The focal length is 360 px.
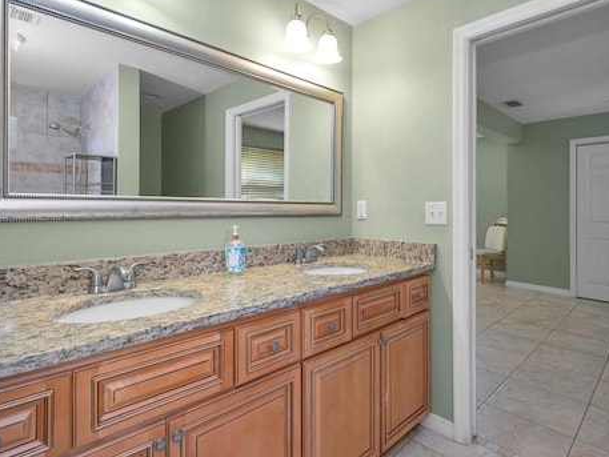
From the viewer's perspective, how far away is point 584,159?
4.58 metres

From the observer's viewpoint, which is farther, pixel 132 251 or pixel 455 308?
pixel 455 308

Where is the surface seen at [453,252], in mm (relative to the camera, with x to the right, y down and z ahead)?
(758, 122, 1820)

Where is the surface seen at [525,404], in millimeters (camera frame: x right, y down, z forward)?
(1347, 1069, 2167)

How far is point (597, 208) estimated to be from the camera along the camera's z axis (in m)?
4.49

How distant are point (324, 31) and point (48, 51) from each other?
1364 millimetres

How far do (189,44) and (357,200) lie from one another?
125 cm

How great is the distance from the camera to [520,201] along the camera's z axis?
5.25 metres

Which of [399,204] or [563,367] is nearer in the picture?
[399,204]

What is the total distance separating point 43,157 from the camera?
123 cm

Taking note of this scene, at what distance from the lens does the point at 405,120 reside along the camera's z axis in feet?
6.65

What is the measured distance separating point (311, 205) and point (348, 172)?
403mm

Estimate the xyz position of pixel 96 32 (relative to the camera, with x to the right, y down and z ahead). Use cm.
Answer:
(-75, -71, 134)

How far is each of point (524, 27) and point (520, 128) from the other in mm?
4075

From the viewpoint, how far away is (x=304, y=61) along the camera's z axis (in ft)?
6.64

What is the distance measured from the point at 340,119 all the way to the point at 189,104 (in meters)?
0.95

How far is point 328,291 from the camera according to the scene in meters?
1.30

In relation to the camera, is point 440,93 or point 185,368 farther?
point 440,93

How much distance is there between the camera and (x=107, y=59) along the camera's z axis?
138 centimetres

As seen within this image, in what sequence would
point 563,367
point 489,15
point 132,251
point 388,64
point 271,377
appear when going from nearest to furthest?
point 271,377 < point 132,251 < point 489,15 < point 388,64 < point 563,367

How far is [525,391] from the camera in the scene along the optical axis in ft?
7.61

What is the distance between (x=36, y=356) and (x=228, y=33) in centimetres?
152

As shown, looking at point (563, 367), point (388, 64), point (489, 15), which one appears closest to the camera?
point (489, 15)
